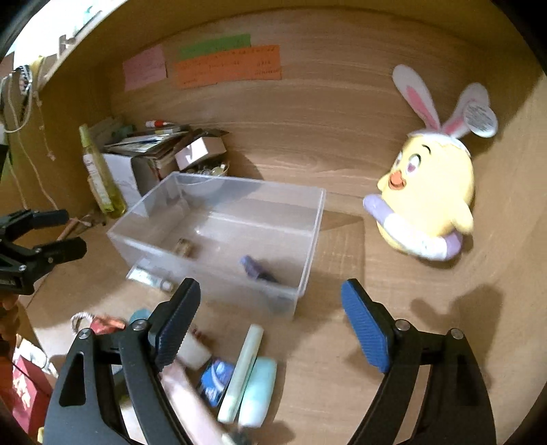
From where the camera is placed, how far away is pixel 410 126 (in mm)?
261

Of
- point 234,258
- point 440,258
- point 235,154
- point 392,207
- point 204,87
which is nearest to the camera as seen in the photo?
point 440,258

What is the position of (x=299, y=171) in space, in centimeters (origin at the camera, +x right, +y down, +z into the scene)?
(5.8, -10.6, 38.8)

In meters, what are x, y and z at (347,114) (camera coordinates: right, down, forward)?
(0.127, -0.183, 0.291)

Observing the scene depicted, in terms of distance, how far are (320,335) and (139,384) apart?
0.198 meters

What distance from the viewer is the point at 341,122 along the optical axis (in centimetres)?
30.4

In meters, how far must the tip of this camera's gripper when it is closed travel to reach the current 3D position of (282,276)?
0.136

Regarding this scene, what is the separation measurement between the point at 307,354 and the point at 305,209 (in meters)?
0.192

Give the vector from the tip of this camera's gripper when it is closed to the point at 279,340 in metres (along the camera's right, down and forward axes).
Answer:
(0.010, 0.083, 0.070)

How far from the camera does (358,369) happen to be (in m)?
0.165

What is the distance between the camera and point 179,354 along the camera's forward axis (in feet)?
0.513

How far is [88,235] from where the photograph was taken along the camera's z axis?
0.339m

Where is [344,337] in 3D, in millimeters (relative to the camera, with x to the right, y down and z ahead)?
(81, 119, 195)

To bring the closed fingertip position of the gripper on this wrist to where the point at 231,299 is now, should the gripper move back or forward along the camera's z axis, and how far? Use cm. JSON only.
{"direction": "forward", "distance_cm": 9.0}

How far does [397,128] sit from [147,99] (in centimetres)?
51.7

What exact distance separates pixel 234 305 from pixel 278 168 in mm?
270

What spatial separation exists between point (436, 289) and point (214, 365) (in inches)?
11.66

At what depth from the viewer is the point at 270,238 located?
31.3 cm

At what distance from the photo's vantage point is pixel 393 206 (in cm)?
23.2

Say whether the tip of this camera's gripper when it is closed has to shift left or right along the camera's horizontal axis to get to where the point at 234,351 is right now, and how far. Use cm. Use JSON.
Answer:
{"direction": "left", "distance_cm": 3.8}

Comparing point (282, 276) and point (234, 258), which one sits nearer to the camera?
point (282, 276)

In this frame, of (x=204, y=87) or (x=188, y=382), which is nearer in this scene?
(x=188, y=382)

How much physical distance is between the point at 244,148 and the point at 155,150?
0.171m

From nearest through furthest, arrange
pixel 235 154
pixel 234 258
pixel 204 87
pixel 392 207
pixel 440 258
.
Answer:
pixel 440 258 < pixel 392 207 < pixel 234 258 < pixel 204 87 < pixel 235 154

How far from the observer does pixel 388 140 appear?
0.293m

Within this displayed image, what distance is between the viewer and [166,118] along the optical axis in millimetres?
384

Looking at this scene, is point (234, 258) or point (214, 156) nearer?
point (234, 258)
